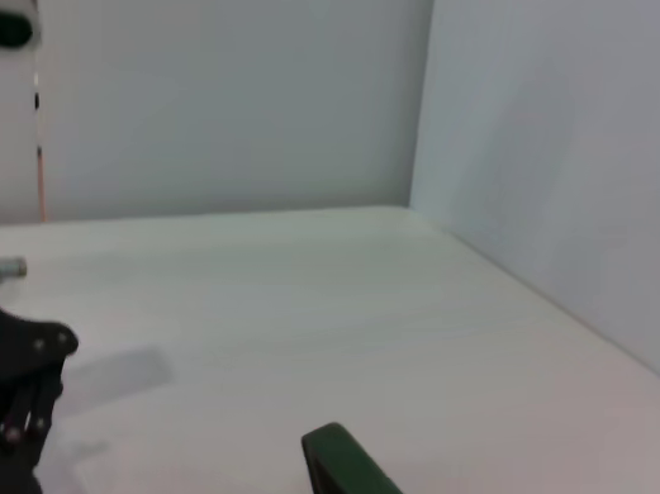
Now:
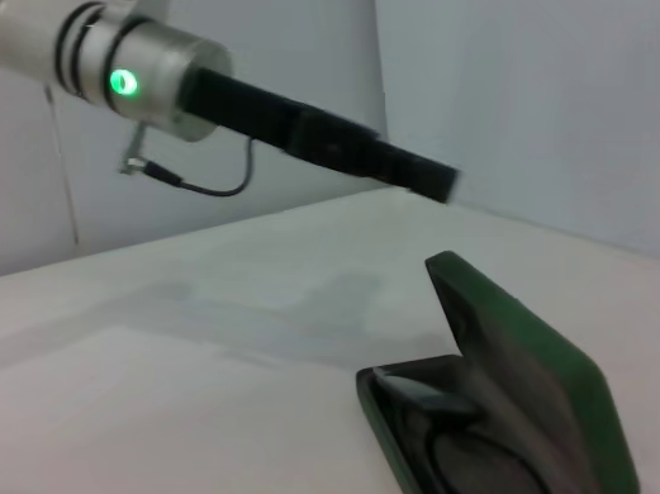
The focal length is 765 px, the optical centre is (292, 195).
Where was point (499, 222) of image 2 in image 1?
[517, 290]
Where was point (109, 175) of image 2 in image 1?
[88, 142]
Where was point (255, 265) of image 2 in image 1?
[226, 287]
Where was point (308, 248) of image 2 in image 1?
[292, 277]
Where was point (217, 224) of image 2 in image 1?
[202, 215]
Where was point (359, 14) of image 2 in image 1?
[411, 8]
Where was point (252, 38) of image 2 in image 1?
[282, 15]
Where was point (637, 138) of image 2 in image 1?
out of view
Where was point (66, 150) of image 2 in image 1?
[43, 106]
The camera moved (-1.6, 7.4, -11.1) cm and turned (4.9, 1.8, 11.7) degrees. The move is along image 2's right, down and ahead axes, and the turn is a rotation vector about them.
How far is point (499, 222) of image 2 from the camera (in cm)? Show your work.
Match in image 1: (517, 290)
Lens distortion: small
Without the rotation = (517, 290) rotated by (-4.9, -1.8, -11.7) degrees = (515, 310)
Parallax in y = 310 - 222 = 88 px
Pixels from centre = 310 - 195 = 115 px
Depth = (focal length × move down - pixels from centre × move ahead) / parallax = (765 × 7.4 - 115 × (-11.1)) / 88 = (5661 - (-1276.5)) / 88 = 6937.5 / 88 = 78.8 cm
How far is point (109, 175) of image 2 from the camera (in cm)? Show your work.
Match in image 1: (88, 142)
Lens distortion: small
Without the rotation = (88, 142) rotated by (-4.9, -1.8, -11.7) degrees = (62, 252)
Parallax in y = 252 - 175 = 77 px
Pixels from centre = 252 - 195 = 57 px
Depth = (focal length × move down - pixels from centre × move ahead) / parallax = (765 × 7.4 - 57 × (-11.1)) / 77 = (5661 - (-632.7)) / 77 = 6293.7 / 77 = 81.7 cm
